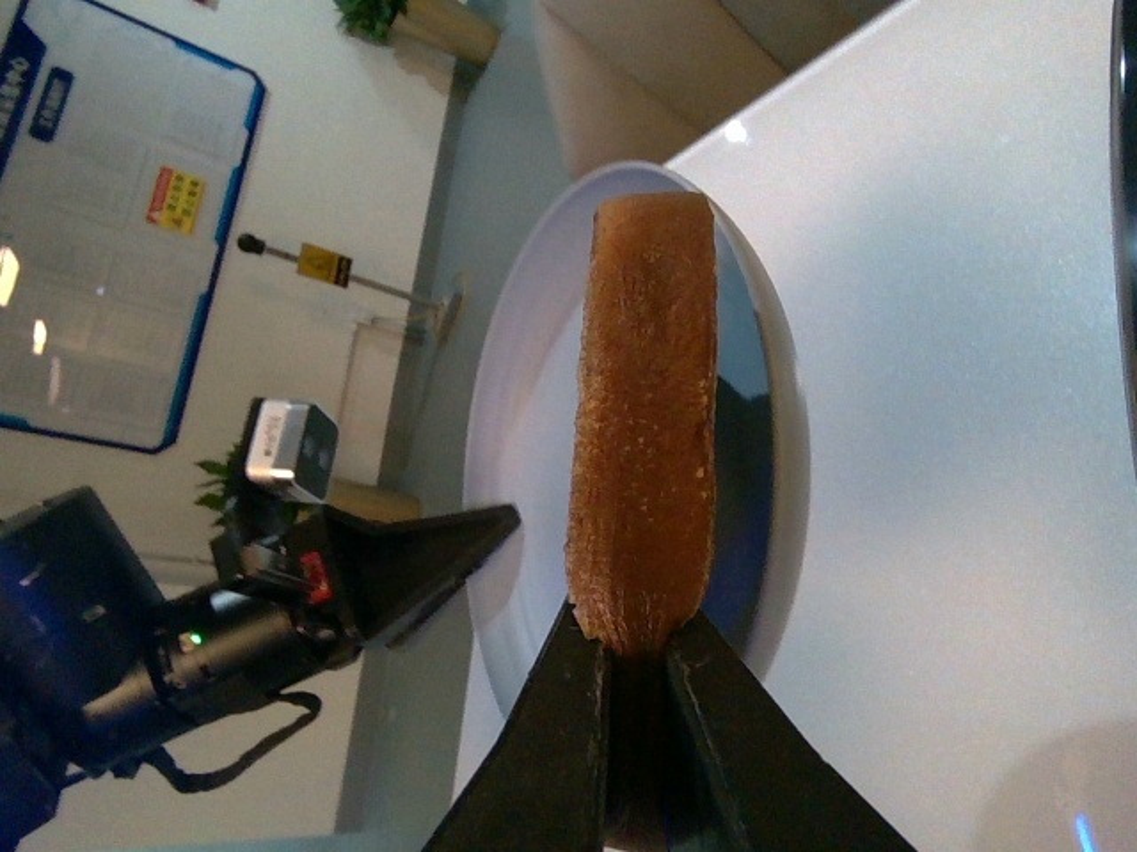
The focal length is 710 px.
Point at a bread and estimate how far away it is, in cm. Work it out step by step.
Pixel: (642, 504)
Endpoints: (577, 421), (712, 426)
Apparent span = sqrt((712 - 577)**2 + (426 - 421)**2) = 135 px
Real span ~ 1.7 cm
Distance from the camera = focal length * real span / apparent span = 710 * 1.7 / 135 = 8.9 cm
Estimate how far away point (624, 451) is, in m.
0.09
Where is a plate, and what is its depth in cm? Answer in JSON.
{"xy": [523, 409], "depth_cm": 29.4}
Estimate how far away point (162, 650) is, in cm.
27.4
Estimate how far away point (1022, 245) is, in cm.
40.3
